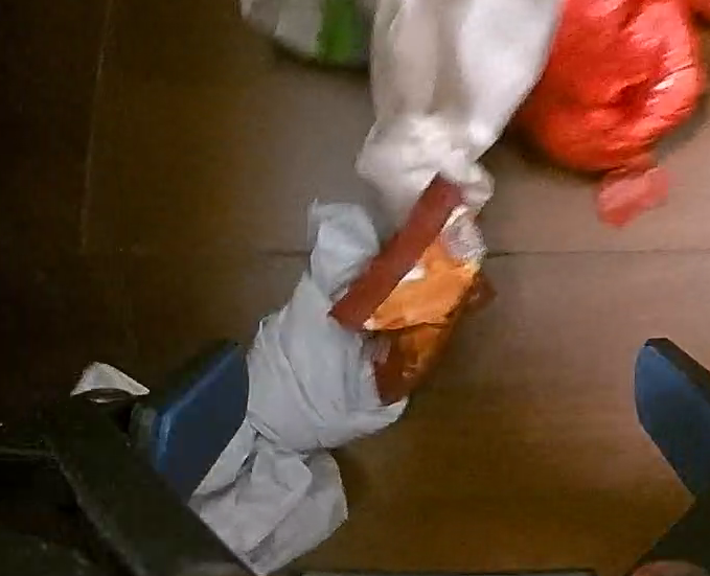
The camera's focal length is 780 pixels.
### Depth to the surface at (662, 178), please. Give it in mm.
270

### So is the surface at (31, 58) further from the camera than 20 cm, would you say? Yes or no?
yes

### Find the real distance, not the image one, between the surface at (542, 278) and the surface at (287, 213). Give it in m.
0.10

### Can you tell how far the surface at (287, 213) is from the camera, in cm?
28

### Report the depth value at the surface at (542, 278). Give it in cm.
28

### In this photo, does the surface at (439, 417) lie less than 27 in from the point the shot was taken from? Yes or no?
yes

